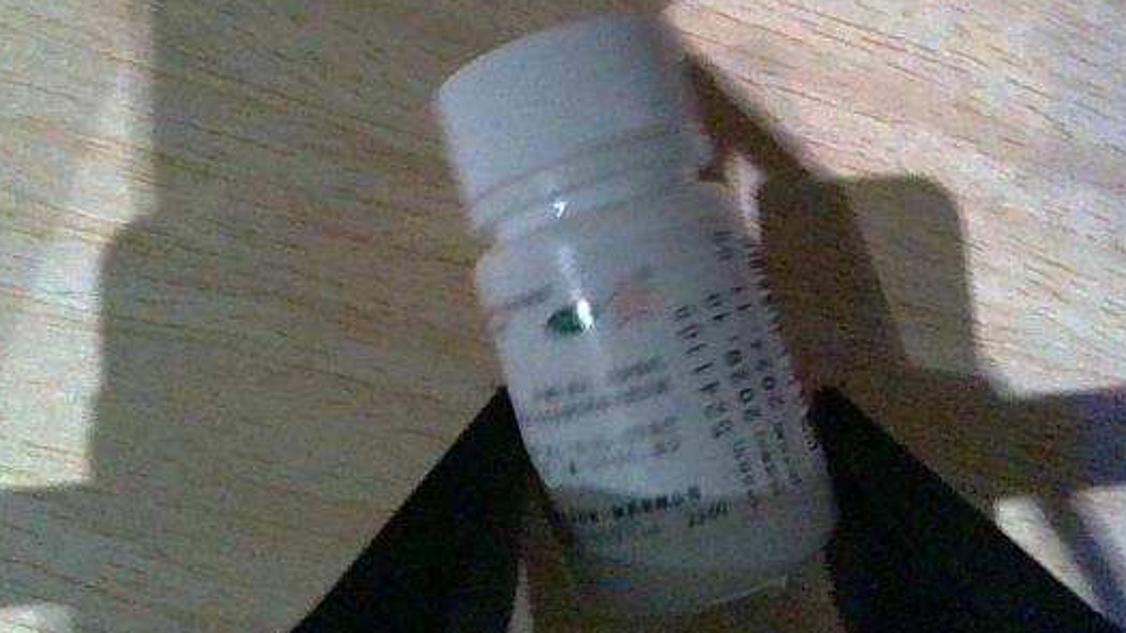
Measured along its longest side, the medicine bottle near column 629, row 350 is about 57 millimetres.
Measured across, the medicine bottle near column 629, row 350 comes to 28 millimetres.
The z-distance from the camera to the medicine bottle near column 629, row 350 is 80 millimetres.
